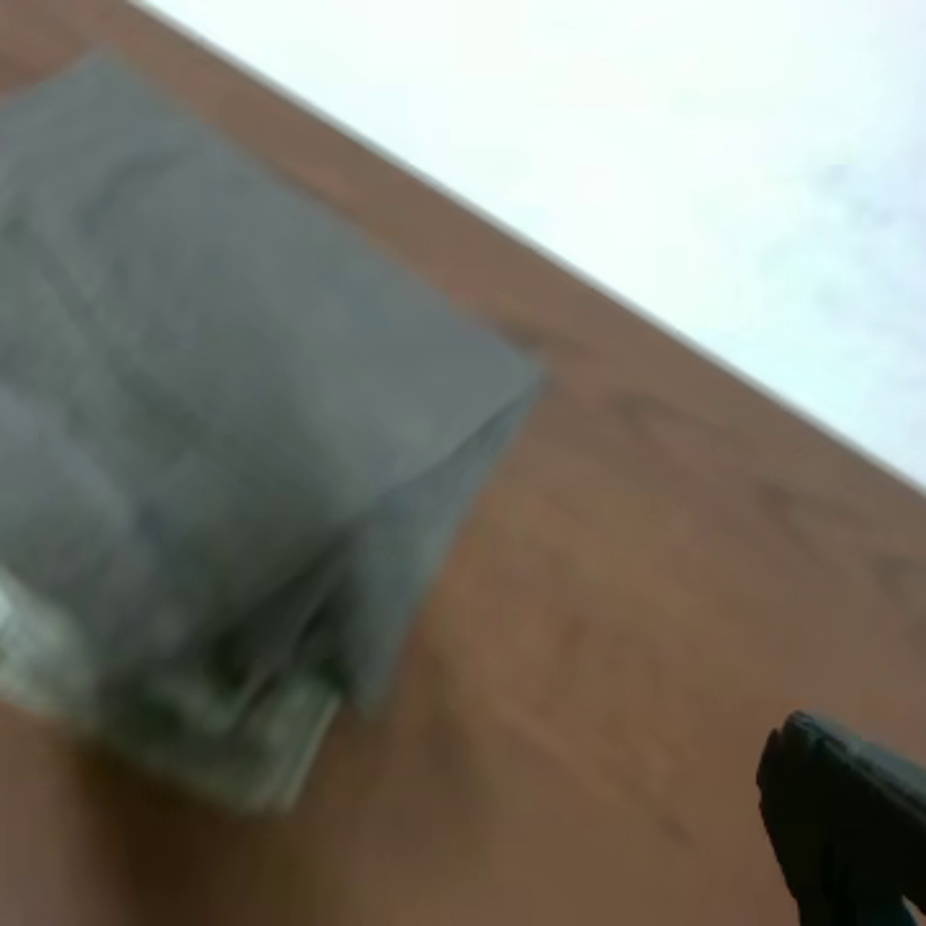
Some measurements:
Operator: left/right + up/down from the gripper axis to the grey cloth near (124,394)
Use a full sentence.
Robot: The alignment correction needed for the grey cloth near (124,394) in the end effector's frame is 10.1 cm to the left and 5.1 cm down.
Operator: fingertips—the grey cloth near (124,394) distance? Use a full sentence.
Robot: From the fingertips, the distance to the grey cloth near (124,394) comes to 26.9 cm.
